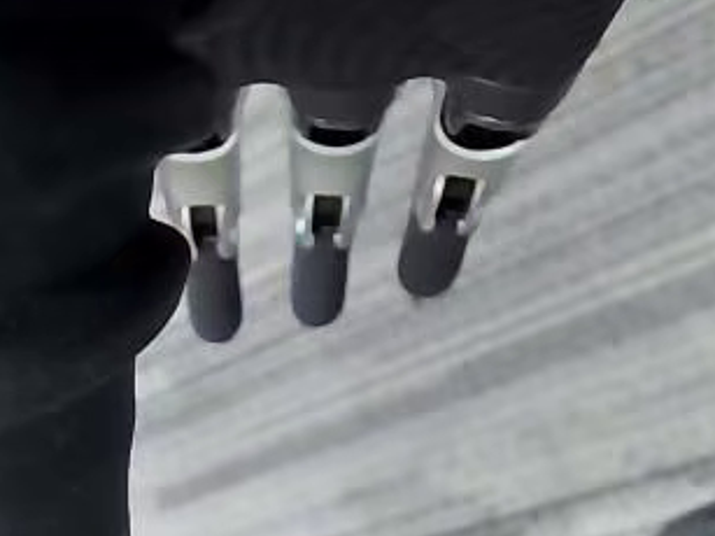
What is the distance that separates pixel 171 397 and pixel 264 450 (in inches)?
4.52

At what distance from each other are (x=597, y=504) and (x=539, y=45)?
492 mm

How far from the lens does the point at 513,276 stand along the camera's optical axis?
56.5cm

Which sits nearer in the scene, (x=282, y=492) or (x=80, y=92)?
(x=80, y=92)

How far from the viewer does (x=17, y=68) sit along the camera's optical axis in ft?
0.155

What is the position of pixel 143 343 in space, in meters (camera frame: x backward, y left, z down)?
(-0.064, 0.020, 0.007)

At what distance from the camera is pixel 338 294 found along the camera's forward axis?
0.189 meters

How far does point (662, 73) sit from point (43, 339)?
57.2 centimetres

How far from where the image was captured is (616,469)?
0.514 m

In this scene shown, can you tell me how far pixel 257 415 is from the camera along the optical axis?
625 mm

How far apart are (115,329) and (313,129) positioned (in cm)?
8.4

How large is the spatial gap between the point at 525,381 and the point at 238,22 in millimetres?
509

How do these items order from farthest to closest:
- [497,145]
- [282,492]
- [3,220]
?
1. [282,492]
2. [497,145]
3. [3,220]

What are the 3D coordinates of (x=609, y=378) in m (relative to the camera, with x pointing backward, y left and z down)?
(-0.528, -0.185, 0.082)

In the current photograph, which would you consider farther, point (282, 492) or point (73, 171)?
point (282, 492)

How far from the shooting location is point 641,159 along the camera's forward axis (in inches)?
21.57

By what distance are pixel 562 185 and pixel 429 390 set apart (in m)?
0.185

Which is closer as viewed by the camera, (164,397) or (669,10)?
(669,10)

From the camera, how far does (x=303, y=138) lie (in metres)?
0.140

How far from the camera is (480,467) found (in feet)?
1.798

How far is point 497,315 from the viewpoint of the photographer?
0.564m

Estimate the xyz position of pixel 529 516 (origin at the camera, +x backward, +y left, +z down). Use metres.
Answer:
(-0.529, -0.134, 0.191)

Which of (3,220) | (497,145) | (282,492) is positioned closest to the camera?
(3,220)
